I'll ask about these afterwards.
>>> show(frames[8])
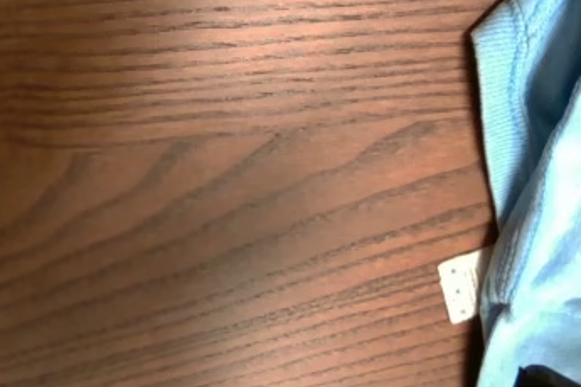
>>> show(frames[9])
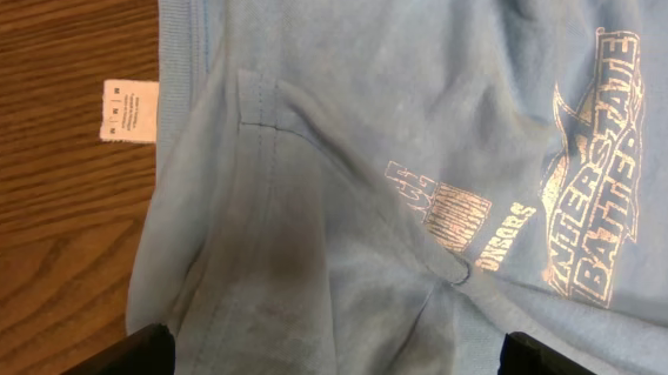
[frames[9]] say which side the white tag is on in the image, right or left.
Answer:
left
